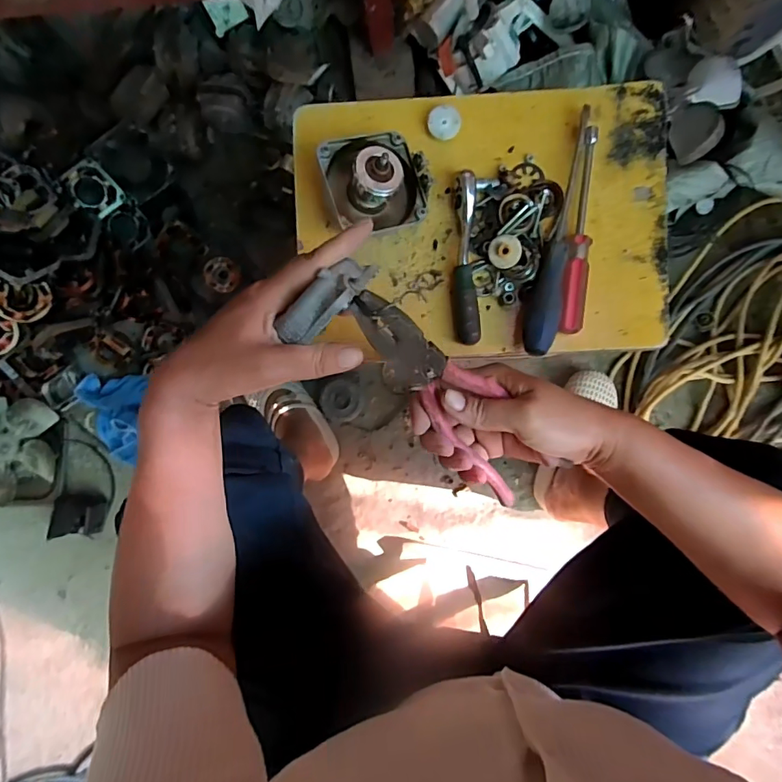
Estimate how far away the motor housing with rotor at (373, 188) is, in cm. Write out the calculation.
Opposite edges: (322, 177), (431, 178)
True size across the line of sight ≈ 9.4 cm
Size in pixels = √((431 − 322)² + (178 − 177)²) = 109 px
Focal length ≈ 490 px
Distance from the camera = focal length × true size ÷ size in pixels = 490 × 9.4 ÷ 109 = 42.3 cm
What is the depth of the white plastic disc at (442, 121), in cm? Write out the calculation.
Opposite edges: (444, 104), (444, 141)
True size across the line of sight ≈ 3.3 cm
Size in pixels = 141 − 104 = 37 px
Distance from the camera = focal length × true size ÷ size in pixels = 490 × 3.3 ÷ 37 = 43.7 cm
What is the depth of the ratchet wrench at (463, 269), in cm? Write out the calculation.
Opposite edges: (479, 178), (458, 342)
True size across the line of sight ≈ 14.6 cm
Size in pixels = √((479 − 458)² + (342 − 178)²) = 165 px
Distance from the camera = focal length × true size ÷ size in pixels = 490 × 14.6 ÷ 165 = 43.4 cm
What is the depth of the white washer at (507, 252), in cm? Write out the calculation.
Opposite edges: (505, 234), (505, 270)
True size across the line of sight ≈ 3.1 cm
Size in pixels = 270 − 234 = 36 px
Distance from the camera = focal length × true size ÷ size in pixels = 490 × 3.1 ÷ 36 = 42.2 cm
